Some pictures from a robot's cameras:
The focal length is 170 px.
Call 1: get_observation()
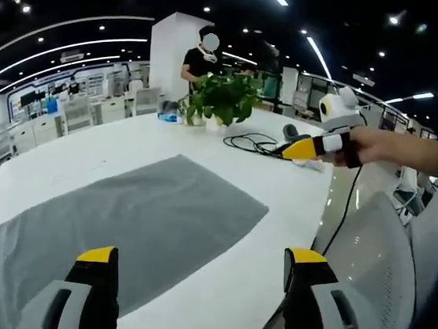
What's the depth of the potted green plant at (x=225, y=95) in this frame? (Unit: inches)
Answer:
26.4 in
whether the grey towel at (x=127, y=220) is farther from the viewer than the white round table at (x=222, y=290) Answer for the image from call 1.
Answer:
Yes
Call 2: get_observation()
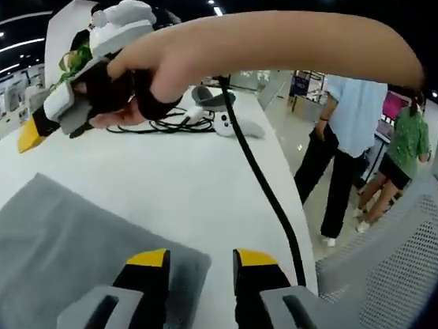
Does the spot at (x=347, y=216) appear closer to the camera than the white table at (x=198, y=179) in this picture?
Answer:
No
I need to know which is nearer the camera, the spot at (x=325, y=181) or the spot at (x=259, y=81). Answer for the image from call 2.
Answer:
The spot at (x=325, y=181)
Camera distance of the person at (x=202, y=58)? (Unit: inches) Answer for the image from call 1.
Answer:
56.4 in
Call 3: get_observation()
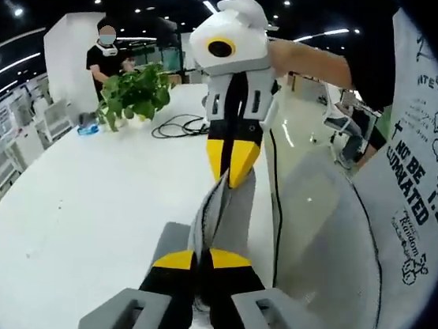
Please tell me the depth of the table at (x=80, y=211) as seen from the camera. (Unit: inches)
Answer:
13.1 in
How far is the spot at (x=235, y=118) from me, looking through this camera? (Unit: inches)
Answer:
7.1 in
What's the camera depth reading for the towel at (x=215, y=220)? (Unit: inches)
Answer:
5.3 in
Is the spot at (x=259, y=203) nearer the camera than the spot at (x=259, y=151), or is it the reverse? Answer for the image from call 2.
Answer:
The spot at (x=259, y=203)
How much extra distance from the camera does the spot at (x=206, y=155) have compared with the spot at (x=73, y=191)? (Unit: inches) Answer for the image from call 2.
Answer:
5.7 in
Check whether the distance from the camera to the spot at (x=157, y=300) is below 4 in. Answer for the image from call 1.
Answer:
No
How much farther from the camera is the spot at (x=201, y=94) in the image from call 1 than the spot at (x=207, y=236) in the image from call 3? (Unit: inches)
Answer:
22.7 in
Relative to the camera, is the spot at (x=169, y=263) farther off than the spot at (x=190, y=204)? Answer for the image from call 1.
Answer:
No
